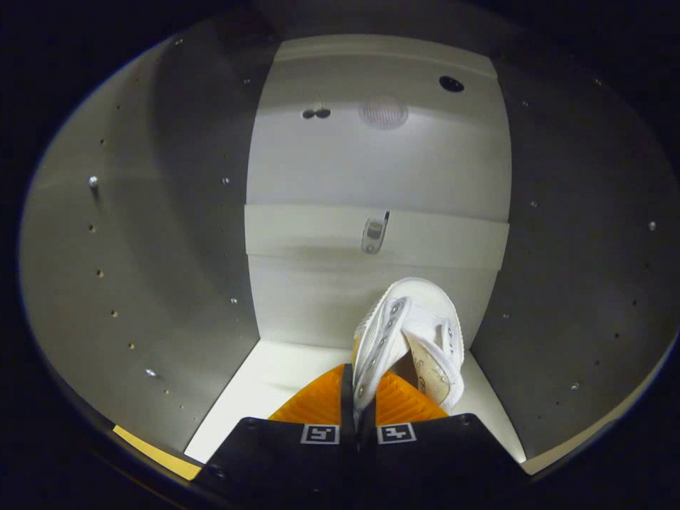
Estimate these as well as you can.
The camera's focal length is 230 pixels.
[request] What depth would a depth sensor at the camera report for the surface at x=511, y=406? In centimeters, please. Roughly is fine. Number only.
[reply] 15
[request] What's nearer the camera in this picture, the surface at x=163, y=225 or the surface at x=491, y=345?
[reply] surface at x=163, y=225
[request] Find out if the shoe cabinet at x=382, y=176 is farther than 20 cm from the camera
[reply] yep
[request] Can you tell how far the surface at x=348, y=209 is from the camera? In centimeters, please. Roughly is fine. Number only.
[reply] 25
